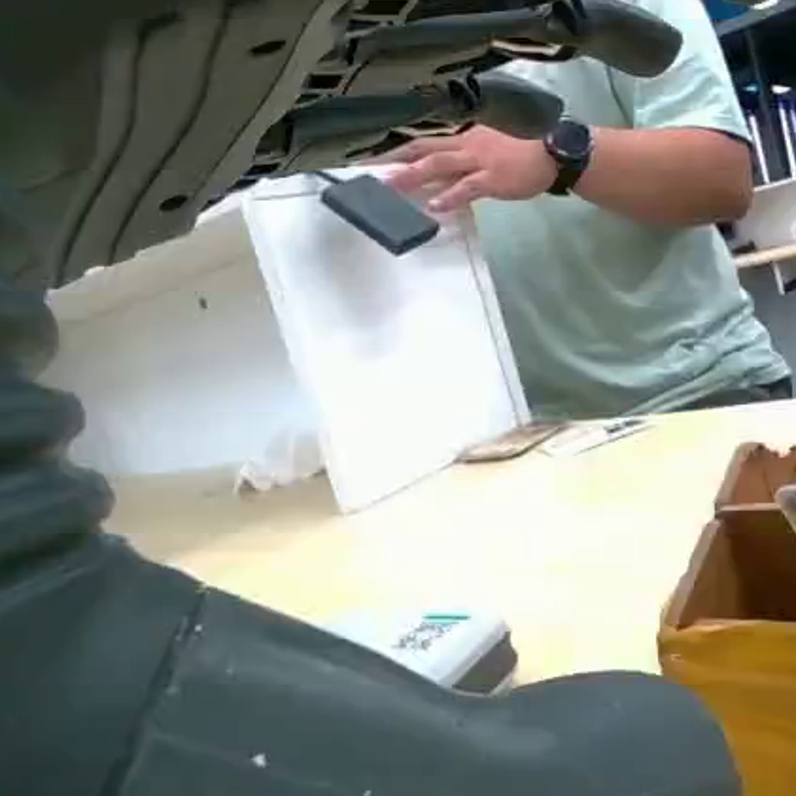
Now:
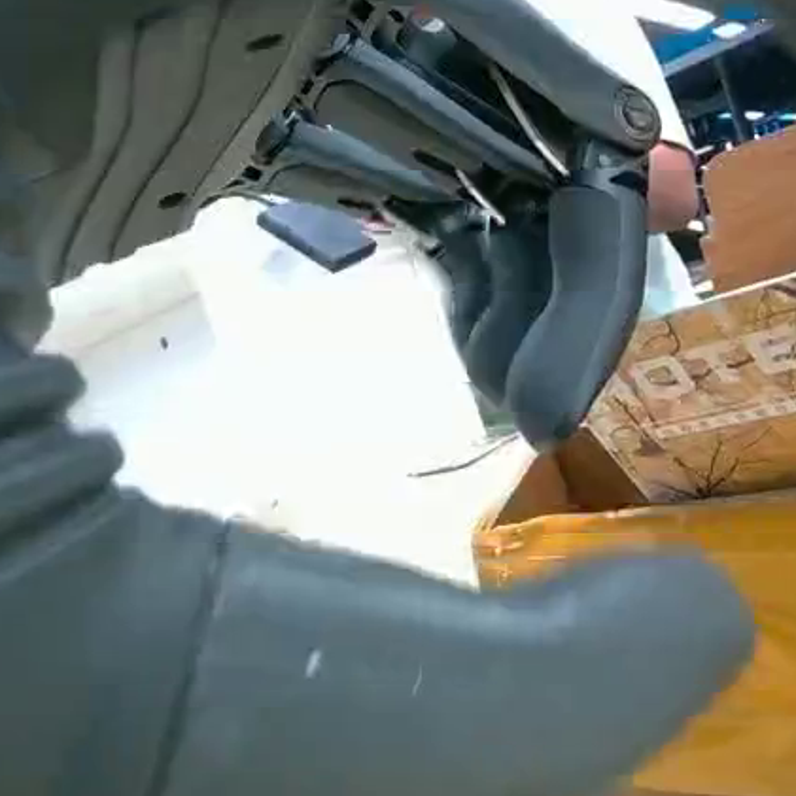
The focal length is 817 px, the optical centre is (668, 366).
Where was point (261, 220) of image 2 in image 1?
[326, 197]
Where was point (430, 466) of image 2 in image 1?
[484, 450]
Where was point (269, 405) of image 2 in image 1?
[325, 385]
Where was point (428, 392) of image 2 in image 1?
[479, 377]
